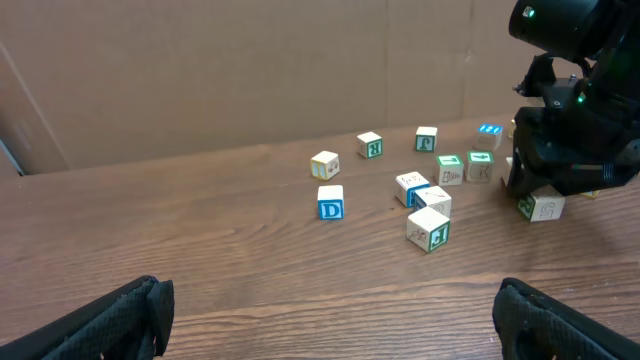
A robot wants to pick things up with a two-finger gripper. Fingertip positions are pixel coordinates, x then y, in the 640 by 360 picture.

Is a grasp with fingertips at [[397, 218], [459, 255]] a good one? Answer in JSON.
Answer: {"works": true}

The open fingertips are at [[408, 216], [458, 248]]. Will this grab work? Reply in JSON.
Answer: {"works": true}

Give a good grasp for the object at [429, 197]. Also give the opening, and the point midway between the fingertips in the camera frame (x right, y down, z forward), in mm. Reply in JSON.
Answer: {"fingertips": [[398, 217], [472, 235]], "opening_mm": 79, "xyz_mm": [121, 49, 350]}

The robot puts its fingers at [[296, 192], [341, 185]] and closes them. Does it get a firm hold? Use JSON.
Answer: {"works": false, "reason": "misses"}

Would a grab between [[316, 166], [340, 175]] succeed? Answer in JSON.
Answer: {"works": true}

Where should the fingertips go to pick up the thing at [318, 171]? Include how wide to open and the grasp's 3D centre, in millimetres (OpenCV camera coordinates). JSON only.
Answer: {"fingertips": [[304, 173], [346, 168]], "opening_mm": 62, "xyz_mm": [7, -14, 482]}

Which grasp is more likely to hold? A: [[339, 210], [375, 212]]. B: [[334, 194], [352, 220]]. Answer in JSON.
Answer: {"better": "B", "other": "finger_hits_object"}

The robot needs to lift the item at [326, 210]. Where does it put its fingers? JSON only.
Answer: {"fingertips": [[312, 209], [352, 207]]}

